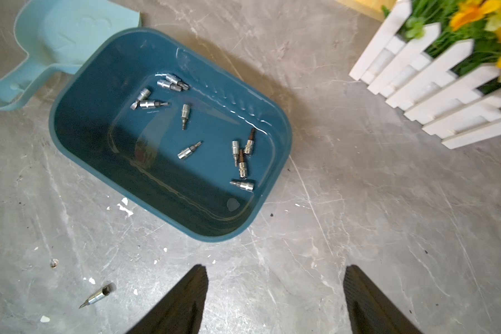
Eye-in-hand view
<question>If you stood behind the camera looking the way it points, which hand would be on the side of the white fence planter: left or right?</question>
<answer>right</answer>
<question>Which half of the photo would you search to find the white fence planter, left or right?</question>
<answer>right</answer>
